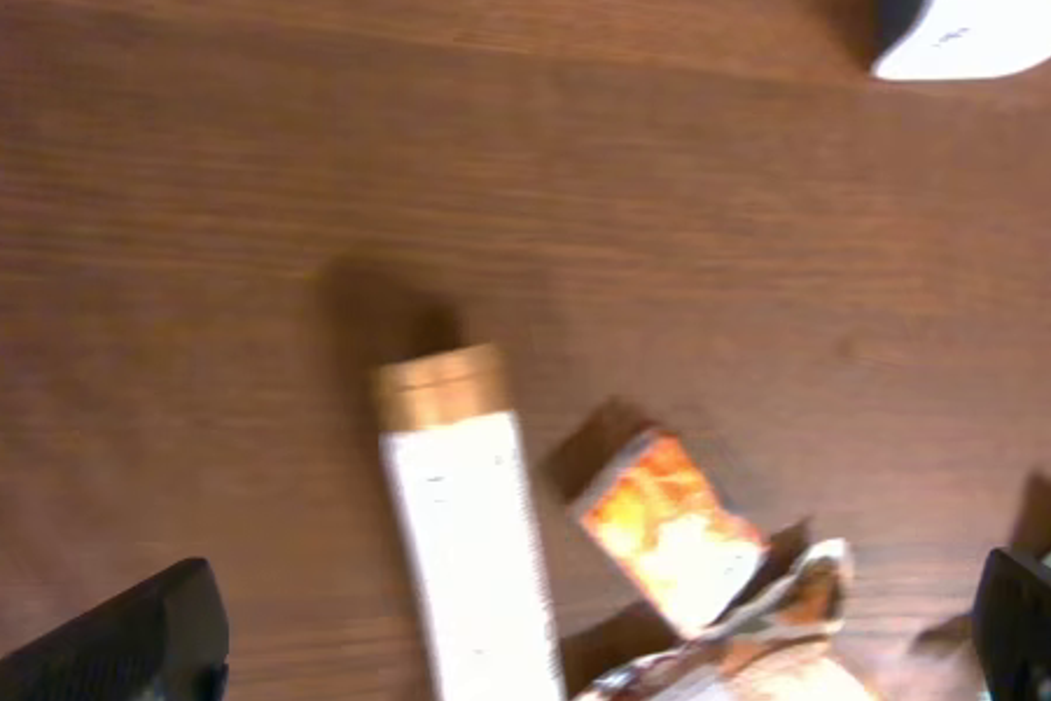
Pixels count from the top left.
If the small orange packet at <683, 545> should be pushed toward the gold cap at <440, 389>, do the fingers go on its left or right side in the camera image?
=> Right
Which side of the gold cap at <440, 389> would I tap, right or left as seen in the image, to move it farther from the small orange packet at <683, 545>?
=> Right
